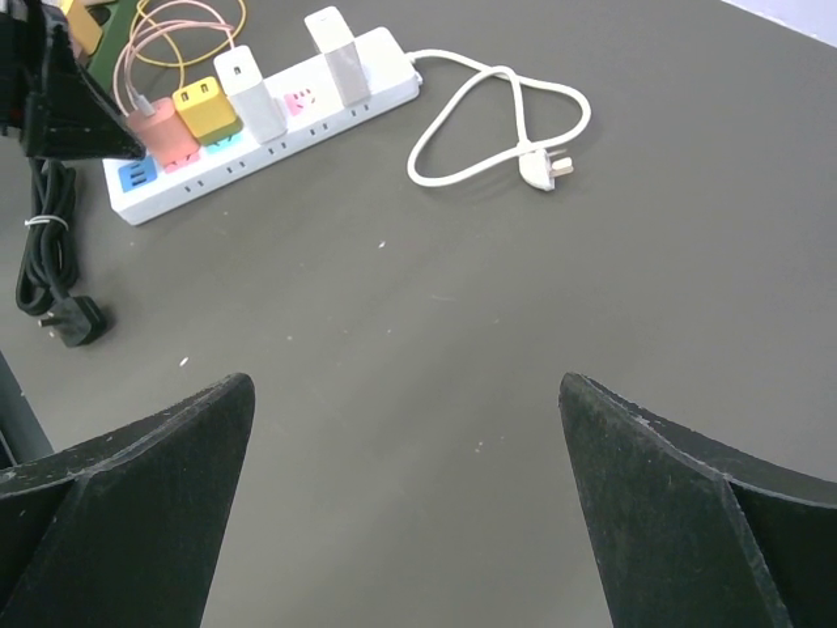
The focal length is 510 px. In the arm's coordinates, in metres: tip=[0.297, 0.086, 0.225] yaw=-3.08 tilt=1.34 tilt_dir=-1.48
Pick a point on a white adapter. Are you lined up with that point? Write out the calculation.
White adapter: pixel (239, 75)
Where the gripper would land if lowered vertically: (452, 491)
Offset right in the picture: about -0.158 m
Offset up in the picture: about 0.313 m
Picture right, in the arm's axes = (cos(yaw), sin(yaw)) = (cos(-3.08), sin(-3.08)) = (-0.998, -0.062)
Picture up, in the arm's axes = (-sin(yaw), cos(yaw)) = (0.062, -0.998)
Move = offset right * picture right + offset up * picture up = -0.158 * (-0.998, -0.062) + 0.313 * (0.062, -0.998) = (0.177, -0.303) m
New position = tip + move = (0.297, 0.086) + (0.177, -0.303) = (0.474, -0.217) m
Length of the move = sqrt(0.177^2 + (-0.303)^2) = 0.351 m
Lined up (within 0.02 m)? 0.351 >= 0.02, so no
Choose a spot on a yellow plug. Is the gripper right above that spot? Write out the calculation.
Yellow plug: pixel (204, 107)
Where the gripper would land if lowered vertically: (452, 491)
Offset right in the picture: about -0.196 m
Offset up in the picture: about 0.303 m
Picture right, in the arm's axes = (cos(yaw), sin(yaw)) = (cos(-3.08), sin(-3.08)) = (-0.998, -0.062)
Picture up, in the arm's axes = (-sin(yaw), cos(yaw)) = (0.062, -0.998)
Move = offset right * picture right + offset up * picture up = -0.196 * (-0.998, -0.062) + 0.303 * (0.062, -0.998) = (0.214, -0.290) m
New position = tip + move = (0.297, 0.086) + (0.214, -0.290) = (0.511, -0.204) m
Length of the move = sqrt(0.214^2 + (-0.290)^2) = 0.360 m
Lined up (within 0.02 m)? 0.360 >= 0.02, so no
